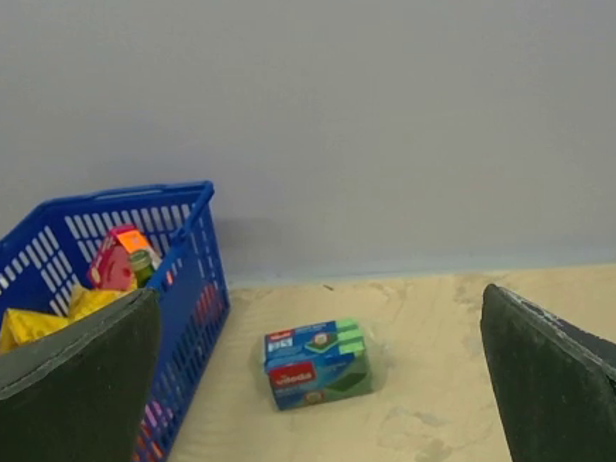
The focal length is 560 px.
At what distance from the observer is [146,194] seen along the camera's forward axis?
799 mm

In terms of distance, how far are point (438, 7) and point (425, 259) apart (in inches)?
14.53

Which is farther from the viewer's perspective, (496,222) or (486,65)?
(496,222)

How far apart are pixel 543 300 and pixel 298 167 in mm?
385

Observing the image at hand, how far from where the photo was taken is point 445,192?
2.591ft

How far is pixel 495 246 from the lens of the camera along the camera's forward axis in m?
0.823

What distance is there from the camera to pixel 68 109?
0.827 metres

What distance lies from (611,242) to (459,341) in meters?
0.284

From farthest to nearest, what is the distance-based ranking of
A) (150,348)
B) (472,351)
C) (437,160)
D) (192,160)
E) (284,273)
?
(284,273)
(192,160)
(437,160)
(472,351)
(150,348)

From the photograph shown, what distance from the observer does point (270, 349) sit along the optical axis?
2.174 ft

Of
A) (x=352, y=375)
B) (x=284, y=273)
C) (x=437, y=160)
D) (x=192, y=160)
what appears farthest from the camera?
(x=284, y=273)

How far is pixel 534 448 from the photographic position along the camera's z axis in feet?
0.357

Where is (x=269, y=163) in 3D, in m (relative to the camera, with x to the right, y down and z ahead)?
(-0.056, -0.099, 0.817)

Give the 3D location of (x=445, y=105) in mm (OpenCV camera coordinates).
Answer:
(180, -164, 721)

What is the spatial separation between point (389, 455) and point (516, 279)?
1.110 feet

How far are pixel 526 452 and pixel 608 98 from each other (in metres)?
0.687

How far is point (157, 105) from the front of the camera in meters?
0.797

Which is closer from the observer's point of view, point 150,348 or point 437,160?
point 150,348

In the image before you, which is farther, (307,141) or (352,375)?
(307,141)

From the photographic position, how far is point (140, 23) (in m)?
0.734

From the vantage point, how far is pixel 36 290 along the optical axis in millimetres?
795

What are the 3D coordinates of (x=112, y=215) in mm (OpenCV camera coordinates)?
(-289, -23, 829)

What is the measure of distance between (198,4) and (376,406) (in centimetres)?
54.3
